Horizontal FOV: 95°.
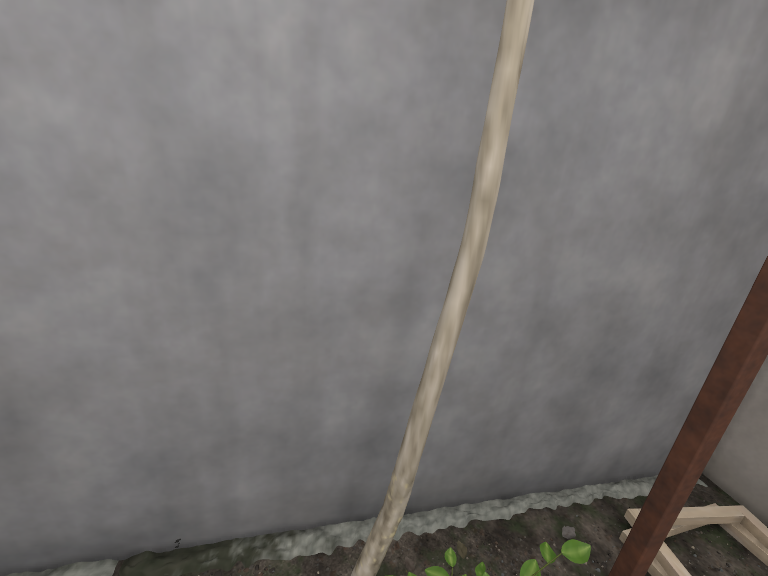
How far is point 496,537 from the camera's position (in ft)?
4.488

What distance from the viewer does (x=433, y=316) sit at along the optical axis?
3.581ft

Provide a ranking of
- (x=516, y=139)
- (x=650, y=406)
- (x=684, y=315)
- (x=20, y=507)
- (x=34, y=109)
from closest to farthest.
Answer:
(x=34, y=109)
(x=516, y=139)
(x=20, y=507)
(x=684, y=315)
(x=650, y=406)

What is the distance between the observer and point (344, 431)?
1.185m

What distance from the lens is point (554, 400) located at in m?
1.351

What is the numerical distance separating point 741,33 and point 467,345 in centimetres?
115.7

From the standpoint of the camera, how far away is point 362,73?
2.646ft

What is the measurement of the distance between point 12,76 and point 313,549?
60.75 inches

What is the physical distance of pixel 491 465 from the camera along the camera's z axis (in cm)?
141.2

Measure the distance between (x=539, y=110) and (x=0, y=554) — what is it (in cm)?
204.5

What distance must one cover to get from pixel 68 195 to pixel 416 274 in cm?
84.6

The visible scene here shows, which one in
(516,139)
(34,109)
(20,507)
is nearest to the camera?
(34,109)

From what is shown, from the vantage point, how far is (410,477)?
88.3 cm

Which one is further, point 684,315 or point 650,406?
point 650,406

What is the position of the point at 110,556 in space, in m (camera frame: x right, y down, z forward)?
(-0.910, 0.894, 1.167)

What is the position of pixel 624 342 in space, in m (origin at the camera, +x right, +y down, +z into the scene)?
(0.903, 0.205, 1.316)

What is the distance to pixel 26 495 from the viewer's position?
1018 millimetres

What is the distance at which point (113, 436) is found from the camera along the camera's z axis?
1008 mm

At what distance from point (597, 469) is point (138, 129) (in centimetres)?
206.1

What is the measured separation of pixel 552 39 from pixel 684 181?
647mm

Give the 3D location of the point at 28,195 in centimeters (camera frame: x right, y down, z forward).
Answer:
(-76.7, -20.0, 75.6)

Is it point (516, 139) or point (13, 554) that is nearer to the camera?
point (516, 139)
